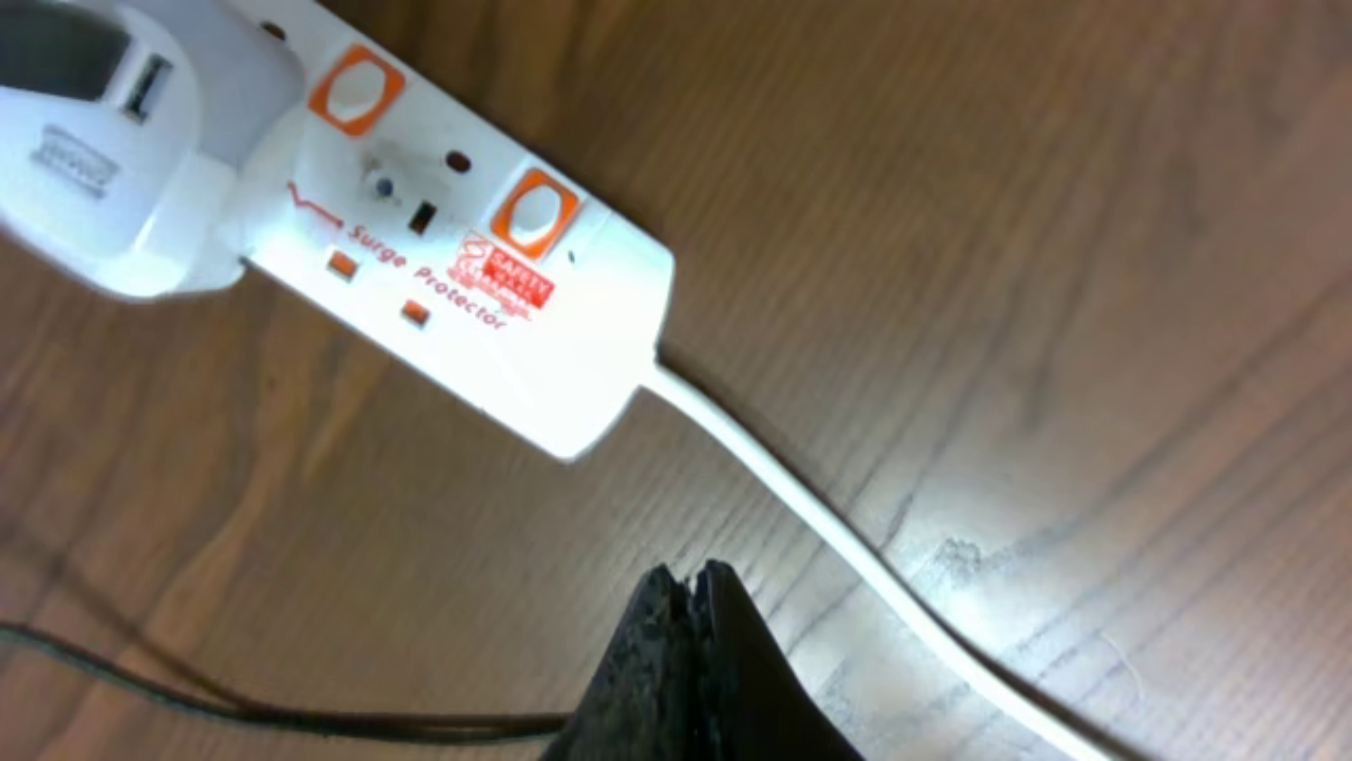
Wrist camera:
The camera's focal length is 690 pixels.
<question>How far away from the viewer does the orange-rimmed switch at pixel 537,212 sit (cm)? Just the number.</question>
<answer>17.8</answer>
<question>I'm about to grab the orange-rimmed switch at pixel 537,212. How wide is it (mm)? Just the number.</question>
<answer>16</answer>
